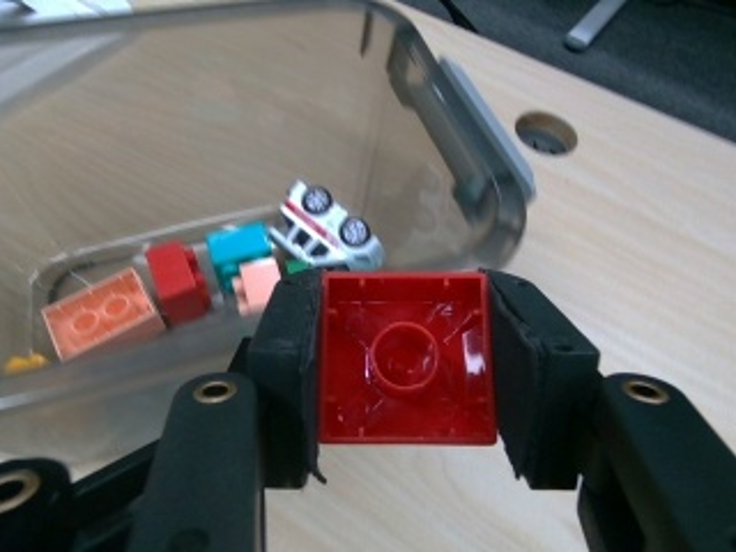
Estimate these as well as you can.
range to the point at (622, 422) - 0.063 m.
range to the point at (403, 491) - 0.243 m.
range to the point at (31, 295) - 0.278 m.
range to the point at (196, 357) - 0.135 m.
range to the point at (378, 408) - 0.092 m.
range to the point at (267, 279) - 0.256 m.
